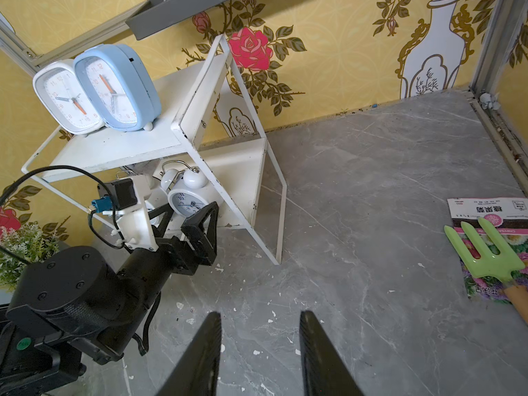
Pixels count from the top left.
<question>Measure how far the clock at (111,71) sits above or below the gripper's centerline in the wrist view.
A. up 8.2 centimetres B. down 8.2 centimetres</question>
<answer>A</answer>
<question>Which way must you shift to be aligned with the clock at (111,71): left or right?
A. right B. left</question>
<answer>B</answer>
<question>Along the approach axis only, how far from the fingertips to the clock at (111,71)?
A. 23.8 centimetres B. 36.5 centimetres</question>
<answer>A</answer>
